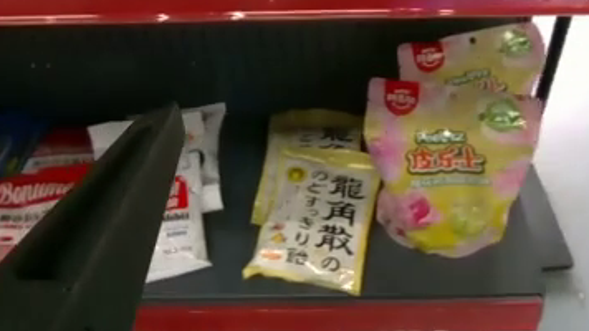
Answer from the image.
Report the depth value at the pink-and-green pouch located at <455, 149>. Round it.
Measured from the camera, the pink-and-green pouch located at <455, 149> is 54 cm away.

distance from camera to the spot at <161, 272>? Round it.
The distance from the camera to the spot at <161, 272> is 64 cm.

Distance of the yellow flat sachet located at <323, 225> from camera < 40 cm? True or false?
false

